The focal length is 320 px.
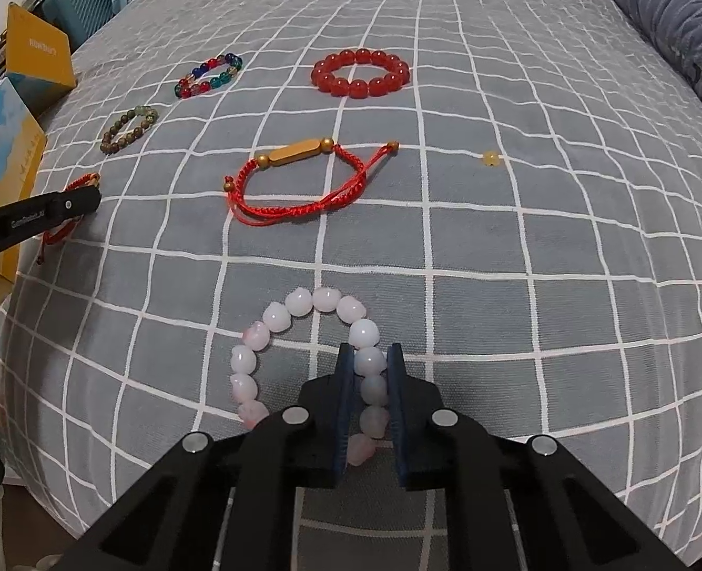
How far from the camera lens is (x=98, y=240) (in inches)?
6.48

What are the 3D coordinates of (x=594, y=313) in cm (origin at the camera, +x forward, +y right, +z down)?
(12.4, 11.7, 1.5)

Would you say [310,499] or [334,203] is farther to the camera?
[334,203]

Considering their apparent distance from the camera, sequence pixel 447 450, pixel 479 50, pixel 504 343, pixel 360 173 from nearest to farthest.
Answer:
pixel 447 450, pixel 504 343, pixel 360 173, pixel 479 50

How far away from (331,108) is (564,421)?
21.6cm

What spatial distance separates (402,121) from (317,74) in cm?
8.7

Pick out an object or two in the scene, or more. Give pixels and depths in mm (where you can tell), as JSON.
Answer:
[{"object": "single loose yellow bead", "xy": [490, 158], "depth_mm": 161}, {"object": "red bead bracelet", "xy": [360, 72]}, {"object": "pale pink bead bracelet", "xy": [281, 319]}]

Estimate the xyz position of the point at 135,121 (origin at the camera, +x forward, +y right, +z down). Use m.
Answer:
(0.214, -0.195, -0.142)

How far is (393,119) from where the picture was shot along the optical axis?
6.95 inches

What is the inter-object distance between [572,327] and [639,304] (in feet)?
0.17

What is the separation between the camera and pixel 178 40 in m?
0.31

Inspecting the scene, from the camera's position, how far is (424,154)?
0.536ft

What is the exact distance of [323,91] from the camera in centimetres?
20.0

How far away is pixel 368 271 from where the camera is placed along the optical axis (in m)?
0.14

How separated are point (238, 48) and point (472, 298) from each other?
1.060 ft

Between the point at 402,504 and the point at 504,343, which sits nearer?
the point at 402,504

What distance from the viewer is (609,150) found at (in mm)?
166

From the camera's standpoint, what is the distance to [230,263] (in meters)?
0.15
